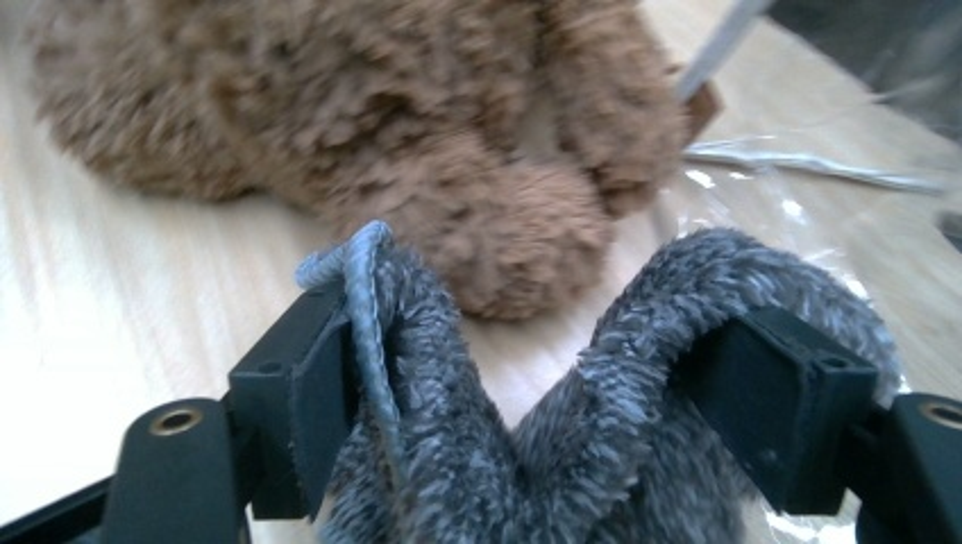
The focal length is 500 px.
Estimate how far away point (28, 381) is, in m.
0.158
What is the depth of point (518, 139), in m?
0.185
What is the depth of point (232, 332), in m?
0.179
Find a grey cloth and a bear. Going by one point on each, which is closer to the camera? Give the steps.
Grey cloth: pixel (668, 295), depth: about 8.9 cm
Bear: pixel (398, 112), depth: about 16.6 cm
Comparison: 8.9 < 16.6
Answer: grey cloth
